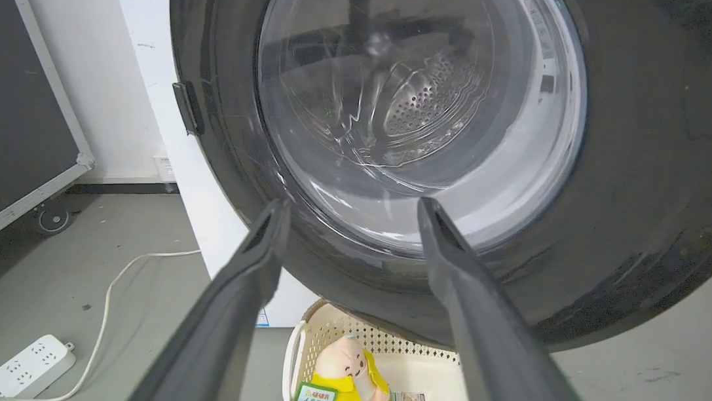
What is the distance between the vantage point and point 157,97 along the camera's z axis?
38.5 centimetres

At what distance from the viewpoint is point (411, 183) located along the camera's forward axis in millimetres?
456

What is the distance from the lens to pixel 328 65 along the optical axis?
393mm

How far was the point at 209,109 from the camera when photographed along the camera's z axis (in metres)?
0.359

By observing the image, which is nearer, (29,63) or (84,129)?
(29,63)

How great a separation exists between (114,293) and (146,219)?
313 millimetres

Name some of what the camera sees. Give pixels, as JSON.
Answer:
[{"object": "door", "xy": [667, 158]}]

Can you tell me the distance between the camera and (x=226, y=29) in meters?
0.323

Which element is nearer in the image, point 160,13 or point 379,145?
point 160,13

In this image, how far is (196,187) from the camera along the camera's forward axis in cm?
45.3

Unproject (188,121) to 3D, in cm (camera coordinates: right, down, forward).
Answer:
(-18.9, -8.8, 35.6)

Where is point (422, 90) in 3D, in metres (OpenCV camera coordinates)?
(0.085, -0.143, 0.412)

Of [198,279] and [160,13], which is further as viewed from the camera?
[198,279]

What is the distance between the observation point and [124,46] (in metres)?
0.859

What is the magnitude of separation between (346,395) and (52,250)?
0.997 metres

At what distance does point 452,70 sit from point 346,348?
0.398 meters

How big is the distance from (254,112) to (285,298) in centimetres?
33.9

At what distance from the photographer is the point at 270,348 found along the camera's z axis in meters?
0.625
